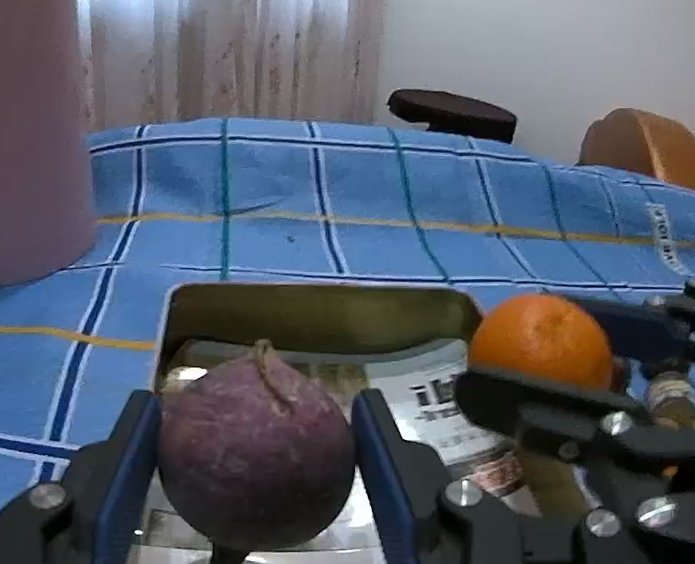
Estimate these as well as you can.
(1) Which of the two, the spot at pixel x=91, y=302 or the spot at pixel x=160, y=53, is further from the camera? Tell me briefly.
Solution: The spot at pixel x=160, y=53 sits farther back.
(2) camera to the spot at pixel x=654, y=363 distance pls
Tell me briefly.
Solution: The camera is 5.5 inches from the spot at pixel x=654, y=363.
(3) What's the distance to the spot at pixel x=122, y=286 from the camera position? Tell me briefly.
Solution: Estimated at 11.1 inches.
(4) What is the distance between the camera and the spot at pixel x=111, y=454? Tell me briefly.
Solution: That's 3.3 inches.
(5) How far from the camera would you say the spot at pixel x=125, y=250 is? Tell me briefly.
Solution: Approximately 12.6 inches.
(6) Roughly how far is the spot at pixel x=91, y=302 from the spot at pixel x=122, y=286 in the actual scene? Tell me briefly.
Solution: About 1.0 inches, straight-line.
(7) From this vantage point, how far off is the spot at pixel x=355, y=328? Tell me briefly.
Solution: It's about 9.8 inches away.
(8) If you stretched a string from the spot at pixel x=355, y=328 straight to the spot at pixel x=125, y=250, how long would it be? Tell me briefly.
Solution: It's about 7.2 inches.
